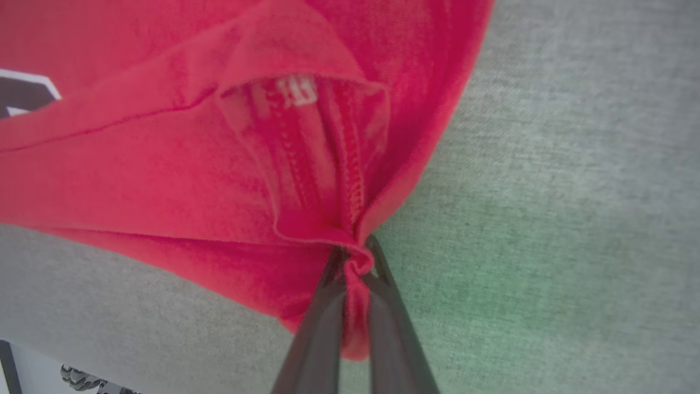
### the depth at the garment seen at (x=164, y=164), in centimeters? Format: JSON
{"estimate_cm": 9.4}

### What's the camera depth reading for the small white tag seen at (x=298, y=90), in centimeters? Format: JSON
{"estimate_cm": 7.7}

### How far from the garment seen at (x=164, y=164) is the small white tag seen at (x=298, y=90), in centimeters? Format: JSON
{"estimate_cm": 5.7}

### Check: point (x=296, y=299) nearer than 7.2 cm to camera? Format: JSON
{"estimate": false}

### Need the farther of point (x=496, y=289) and point (x=85, y=302) from the camera. Format: JSON
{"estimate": "point (x=85, y=302)"}

### Hey, which is nearer the camera, point (x=82, y=254) or point (x=484, y=294)? Format: JSON
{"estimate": "point (x=484, y=294)"}

### Where along the depth axis is point (x=541, y=303), counting from the camera, in centimeters? Format: JSON
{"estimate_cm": 8.9}

